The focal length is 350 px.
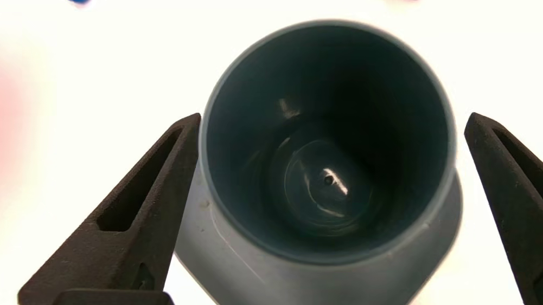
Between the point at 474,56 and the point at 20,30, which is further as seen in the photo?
the point at 20,30

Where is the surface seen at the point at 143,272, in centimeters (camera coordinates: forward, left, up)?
(7.9, 2.7, -2.6)

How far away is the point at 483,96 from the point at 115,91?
0.763 ft

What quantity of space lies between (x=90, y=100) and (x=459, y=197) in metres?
0.235

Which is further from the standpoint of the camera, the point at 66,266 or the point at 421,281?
the point at 421,281

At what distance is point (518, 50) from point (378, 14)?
8.9 centimetres

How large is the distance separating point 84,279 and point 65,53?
0.232 meters

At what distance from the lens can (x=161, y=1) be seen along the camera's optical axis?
0.250m

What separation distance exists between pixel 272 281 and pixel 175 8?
0.191 metres

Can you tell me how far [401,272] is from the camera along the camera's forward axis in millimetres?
182

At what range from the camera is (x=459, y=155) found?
19.6cm

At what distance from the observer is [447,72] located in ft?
0.678

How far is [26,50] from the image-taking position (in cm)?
25.8

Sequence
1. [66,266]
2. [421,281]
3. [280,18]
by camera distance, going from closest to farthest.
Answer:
[66,266] < [421,281] < [280,18]

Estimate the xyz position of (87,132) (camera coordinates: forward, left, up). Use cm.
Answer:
(23.5, 11.7, 1.3)

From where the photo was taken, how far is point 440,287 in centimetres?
18.1

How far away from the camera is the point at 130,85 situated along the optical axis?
0.238 m

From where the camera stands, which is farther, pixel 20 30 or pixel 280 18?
pixel 20 30

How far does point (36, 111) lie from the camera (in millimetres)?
244

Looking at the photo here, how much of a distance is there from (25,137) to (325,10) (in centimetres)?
21.3

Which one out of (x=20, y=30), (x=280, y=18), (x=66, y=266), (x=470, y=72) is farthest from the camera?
(x=20, y=30)

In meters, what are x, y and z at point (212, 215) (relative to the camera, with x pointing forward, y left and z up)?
(0.207, 0.033, -0.036)

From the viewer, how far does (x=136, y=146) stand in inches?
8.95
